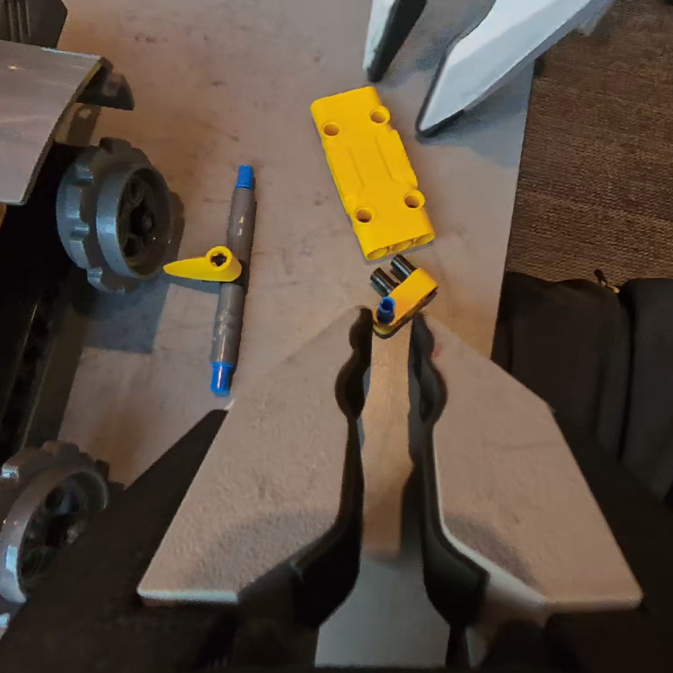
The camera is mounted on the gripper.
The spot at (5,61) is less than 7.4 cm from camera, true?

No

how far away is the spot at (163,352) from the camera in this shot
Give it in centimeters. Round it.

It's 16 cm away.

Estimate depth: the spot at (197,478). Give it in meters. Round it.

Close to 0.08 m.

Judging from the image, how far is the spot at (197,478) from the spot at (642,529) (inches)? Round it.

Looks like 3 in.

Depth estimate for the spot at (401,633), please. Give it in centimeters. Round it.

Looks like 13 cm.

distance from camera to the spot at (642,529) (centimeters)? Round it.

Close to 7 cm.

